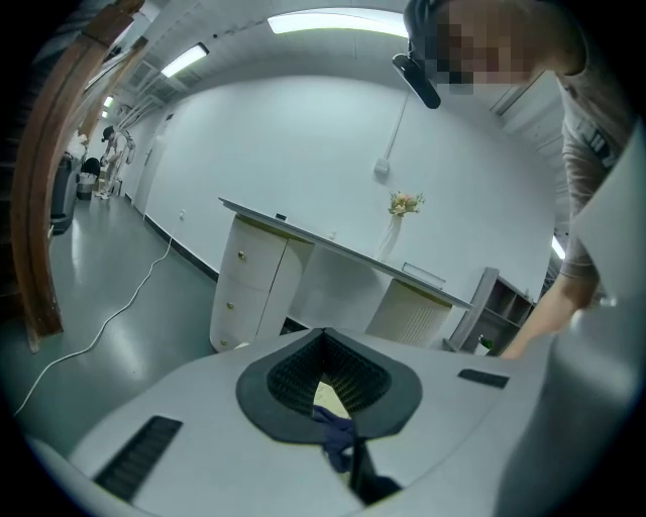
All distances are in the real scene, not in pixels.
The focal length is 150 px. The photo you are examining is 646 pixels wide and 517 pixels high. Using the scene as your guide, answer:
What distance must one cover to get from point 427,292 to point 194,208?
189.9 cm

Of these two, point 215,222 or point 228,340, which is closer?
point 228,340

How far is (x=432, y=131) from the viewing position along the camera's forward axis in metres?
0.799

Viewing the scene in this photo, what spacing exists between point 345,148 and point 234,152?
97.1 cm

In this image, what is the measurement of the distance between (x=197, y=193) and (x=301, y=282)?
54.01 inches

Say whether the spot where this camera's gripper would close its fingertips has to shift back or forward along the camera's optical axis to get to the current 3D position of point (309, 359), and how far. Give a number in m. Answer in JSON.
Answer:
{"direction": "back", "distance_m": 0.031}

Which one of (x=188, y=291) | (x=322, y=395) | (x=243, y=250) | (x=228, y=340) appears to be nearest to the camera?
(x=322, y=395)

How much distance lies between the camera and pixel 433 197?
0.853 meters

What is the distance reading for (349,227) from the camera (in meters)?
0.975

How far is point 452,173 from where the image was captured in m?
0.806

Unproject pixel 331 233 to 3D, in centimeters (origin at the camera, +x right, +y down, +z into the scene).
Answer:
(4.9, -12.5, 82.5)

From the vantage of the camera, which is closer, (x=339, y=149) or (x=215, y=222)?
(x=339, y=149)

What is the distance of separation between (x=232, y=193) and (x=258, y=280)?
3.242 feet

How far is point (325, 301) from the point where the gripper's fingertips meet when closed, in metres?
0.959

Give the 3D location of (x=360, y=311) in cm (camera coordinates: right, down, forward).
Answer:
(26.1, 37.6, 99.3)

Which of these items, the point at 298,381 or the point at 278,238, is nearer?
the point at 298,381

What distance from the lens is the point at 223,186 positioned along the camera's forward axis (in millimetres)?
1133

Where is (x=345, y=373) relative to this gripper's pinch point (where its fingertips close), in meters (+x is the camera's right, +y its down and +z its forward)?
(0.005, 0.013, -0.036)

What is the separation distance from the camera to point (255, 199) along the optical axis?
1082 millimetres

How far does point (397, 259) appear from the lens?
3.066 ft

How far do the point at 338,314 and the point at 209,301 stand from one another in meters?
0.964

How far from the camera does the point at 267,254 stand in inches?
20.97

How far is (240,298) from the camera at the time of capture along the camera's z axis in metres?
0.554

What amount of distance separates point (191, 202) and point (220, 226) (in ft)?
1.808

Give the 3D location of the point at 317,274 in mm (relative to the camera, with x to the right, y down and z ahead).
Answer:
(-35, 119, 1026)

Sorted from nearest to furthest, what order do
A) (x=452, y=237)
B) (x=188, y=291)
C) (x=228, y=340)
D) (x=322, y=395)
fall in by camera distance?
(x=322, y=395)
(x=228, y=340)
(x=452, y=237)
(x=188, y=291)

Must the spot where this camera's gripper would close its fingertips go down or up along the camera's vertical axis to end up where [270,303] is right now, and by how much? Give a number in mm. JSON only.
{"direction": "down", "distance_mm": 143}
